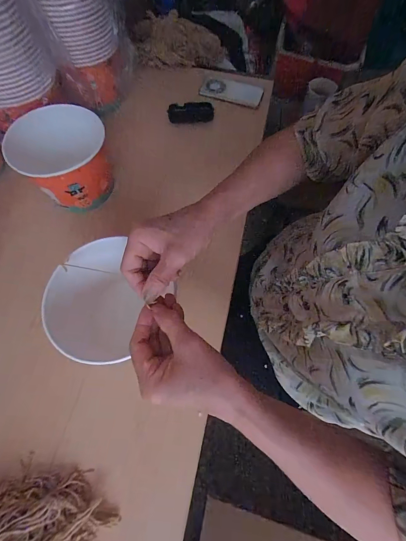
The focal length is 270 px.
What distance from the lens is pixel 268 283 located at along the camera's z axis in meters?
0.477

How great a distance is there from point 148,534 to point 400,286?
1.407 feet

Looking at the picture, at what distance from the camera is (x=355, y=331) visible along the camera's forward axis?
0.873ft

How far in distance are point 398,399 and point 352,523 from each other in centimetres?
14.0

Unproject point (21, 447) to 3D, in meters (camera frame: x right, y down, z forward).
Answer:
(-0.264, 0.250, 0.419)

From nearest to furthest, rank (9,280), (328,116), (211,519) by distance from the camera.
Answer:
(328,116) → (9,280) → (211,519)

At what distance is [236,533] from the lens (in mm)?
631

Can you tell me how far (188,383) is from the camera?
10.28 inches

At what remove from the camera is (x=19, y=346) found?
546mm

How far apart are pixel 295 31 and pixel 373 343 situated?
115.1 cm

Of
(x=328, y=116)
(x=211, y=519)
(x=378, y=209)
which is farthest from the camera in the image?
(x=211, y=519)

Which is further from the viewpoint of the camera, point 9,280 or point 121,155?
point 121,155

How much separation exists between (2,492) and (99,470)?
0.116 meters

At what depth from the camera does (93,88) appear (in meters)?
0.529

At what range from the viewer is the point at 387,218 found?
0.808 feet

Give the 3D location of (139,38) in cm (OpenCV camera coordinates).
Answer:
(-16.5, -60.0, 61.2)

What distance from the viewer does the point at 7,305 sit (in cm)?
54.9

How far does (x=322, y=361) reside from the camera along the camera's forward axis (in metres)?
0.318

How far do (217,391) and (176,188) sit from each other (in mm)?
593

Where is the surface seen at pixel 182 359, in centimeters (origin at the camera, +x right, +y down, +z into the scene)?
(-2.0, 8.2, 26.6)

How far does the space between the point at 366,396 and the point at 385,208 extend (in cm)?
17.6

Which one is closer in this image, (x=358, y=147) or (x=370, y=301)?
(x=370, y=301)

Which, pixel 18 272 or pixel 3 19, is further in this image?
pixel 18 272
